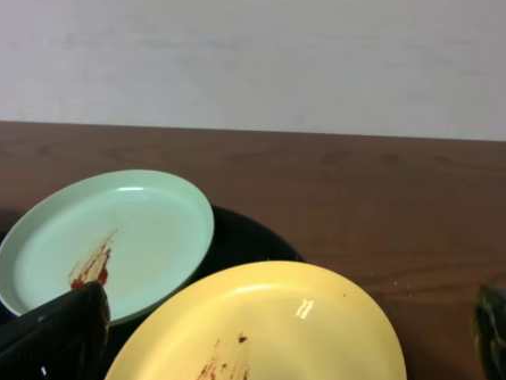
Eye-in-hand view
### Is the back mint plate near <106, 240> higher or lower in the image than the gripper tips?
higher

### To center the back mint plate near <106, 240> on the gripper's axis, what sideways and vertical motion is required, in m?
left: 0.166, down: 0.118

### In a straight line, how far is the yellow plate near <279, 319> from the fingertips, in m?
0.174

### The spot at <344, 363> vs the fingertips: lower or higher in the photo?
lower

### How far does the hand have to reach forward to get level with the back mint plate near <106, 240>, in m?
0.211

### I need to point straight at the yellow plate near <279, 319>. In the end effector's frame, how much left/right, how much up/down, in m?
left: 0.005, down: 0.123

